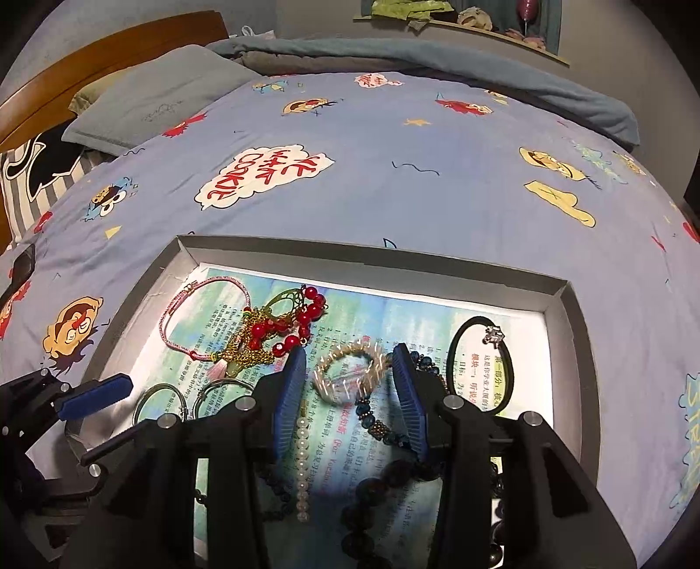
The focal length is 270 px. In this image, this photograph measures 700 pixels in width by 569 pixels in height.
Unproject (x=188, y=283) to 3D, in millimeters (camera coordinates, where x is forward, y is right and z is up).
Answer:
(197, -131, 3)

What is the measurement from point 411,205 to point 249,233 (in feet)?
0.486

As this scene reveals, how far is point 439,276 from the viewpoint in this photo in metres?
0.154

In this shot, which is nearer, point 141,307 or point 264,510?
point 264,510

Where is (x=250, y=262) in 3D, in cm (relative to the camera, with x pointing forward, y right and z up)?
(19.0, -7.0, 1.9)

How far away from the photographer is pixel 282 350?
15.3cm

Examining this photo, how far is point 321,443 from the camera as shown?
0.394ft

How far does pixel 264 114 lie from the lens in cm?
46.5

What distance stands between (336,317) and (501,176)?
0.264 metres

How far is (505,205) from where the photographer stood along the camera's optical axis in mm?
228

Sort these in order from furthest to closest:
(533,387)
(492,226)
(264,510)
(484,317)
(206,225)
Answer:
(206,225)
(492,226)
(484,317)
(533,387)
(264,510)

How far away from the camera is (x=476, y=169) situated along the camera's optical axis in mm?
274

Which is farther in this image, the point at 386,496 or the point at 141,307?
the point at 141,307

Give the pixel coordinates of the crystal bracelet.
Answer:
(350, 372)

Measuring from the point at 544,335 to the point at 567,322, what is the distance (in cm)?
2.1

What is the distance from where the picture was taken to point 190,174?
0.317 metres

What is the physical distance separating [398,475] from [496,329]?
0.334ft

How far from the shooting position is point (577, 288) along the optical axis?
6.30 inches
